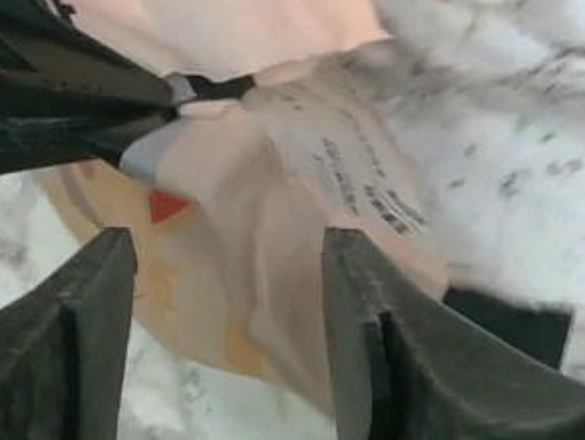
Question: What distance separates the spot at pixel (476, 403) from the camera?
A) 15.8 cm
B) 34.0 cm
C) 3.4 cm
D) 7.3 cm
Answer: D

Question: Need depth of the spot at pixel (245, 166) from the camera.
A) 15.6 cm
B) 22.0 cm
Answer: A

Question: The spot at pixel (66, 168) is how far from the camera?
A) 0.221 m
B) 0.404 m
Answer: A

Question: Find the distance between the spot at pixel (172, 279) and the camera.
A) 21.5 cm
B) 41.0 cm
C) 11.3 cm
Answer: A

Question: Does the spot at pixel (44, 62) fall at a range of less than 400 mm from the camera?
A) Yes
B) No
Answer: A

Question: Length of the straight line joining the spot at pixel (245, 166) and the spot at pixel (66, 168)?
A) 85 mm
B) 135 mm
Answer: A

